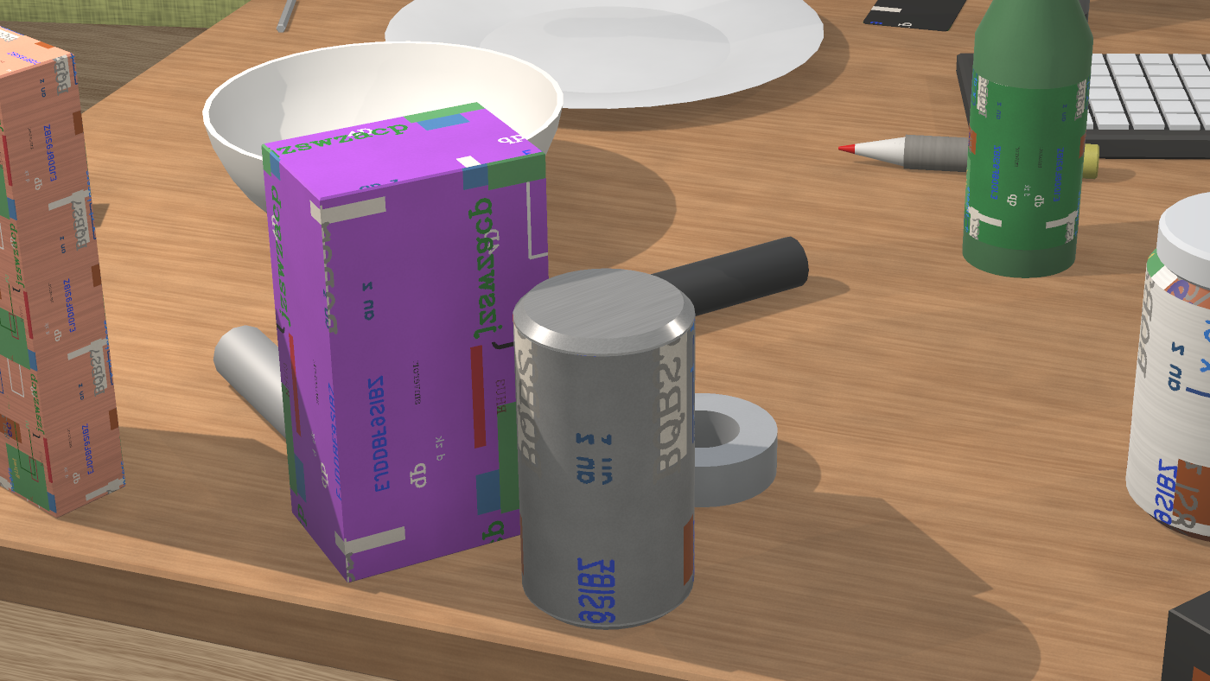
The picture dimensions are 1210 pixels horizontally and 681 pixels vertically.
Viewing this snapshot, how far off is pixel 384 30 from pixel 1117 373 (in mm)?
597

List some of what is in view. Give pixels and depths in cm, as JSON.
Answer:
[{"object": "box", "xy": [404, 329], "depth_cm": 89.5}, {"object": "plate", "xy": [628, 43], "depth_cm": 145.9}]

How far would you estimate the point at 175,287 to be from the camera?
1.170 metres

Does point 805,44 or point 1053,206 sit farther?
point 805,44

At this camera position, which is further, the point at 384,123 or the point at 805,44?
the point at 805,44

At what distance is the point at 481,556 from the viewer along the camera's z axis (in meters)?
0.946

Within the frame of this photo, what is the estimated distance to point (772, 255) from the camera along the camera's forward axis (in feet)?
3.732

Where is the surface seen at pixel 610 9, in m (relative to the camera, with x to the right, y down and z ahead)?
(0.004, -0.208, 1.515)

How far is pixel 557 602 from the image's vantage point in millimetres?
895

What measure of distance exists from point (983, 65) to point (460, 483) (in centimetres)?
35.9

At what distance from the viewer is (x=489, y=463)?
938 mm

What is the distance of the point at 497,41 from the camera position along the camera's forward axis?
57.67 inches

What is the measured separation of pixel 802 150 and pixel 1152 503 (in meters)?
0.413

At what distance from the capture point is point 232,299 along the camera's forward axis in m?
1.157

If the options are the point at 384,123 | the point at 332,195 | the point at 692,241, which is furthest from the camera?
the point at 692,241

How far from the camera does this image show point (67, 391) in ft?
3.147

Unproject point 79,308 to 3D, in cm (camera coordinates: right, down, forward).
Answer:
(-20.8, -1.2, 95.1)

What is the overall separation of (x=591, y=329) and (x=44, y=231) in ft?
0.749
